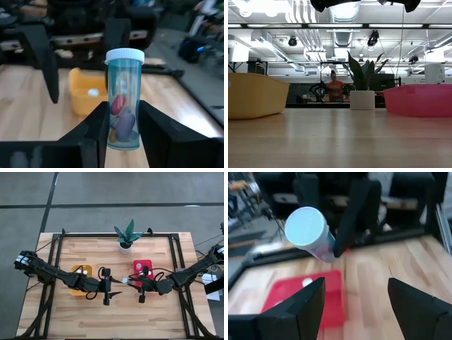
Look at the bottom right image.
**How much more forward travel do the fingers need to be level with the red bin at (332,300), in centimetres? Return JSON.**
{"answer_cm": 22.8}

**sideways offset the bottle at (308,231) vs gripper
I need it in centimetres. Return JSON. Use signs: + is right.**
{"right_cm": -3.1}

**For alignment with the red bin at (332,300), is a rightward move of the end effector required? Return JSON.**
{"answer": false}

